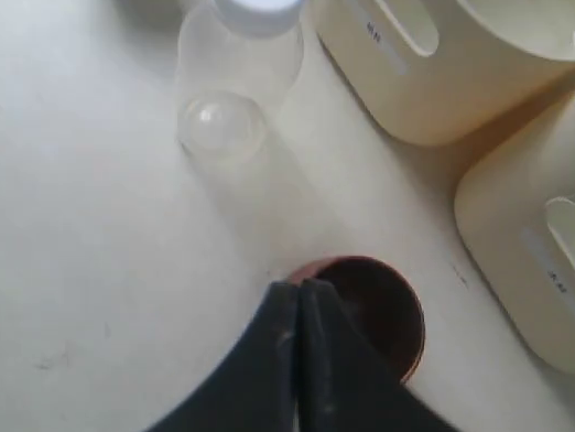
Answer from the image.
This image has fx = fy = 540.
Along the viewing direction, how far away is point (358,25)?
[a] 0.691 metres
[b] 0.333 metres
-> b
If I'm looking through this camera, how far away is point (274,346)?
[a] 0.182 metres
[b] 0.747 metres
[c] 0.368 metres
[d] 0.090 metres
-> d
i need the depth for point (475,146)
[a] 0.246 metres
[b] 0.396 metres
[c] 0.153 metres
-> b
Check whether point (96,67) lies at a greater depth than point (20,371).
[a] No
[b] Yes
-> b
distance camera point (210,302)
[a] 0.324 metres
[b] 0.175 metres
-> a
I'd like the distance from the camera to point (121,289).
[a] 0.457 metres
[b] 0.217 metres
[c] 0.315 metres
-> c
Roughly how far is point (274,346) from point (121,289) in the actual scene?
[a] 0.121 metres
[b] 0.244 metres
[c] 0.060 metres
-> b
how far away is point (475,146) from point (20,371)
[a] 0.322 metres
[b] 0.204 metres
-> a
